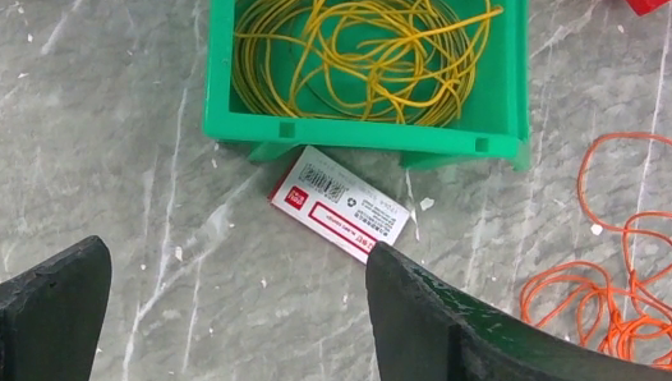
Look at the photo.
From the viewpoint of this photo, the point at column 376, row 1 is 12.5in away.
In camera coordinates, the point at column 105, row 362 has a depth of 10.8in.
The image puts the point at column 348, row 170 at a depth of 11.9in.
